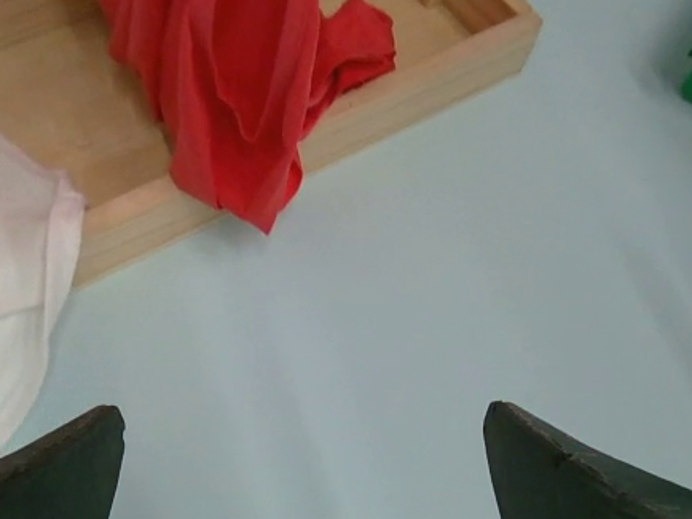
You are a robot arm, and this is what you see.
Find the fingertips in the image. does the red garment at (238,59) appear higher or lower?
higher
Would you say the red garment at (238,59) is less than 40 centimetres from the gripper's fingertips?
yep
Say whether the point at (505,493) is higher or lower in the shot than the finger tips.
lower
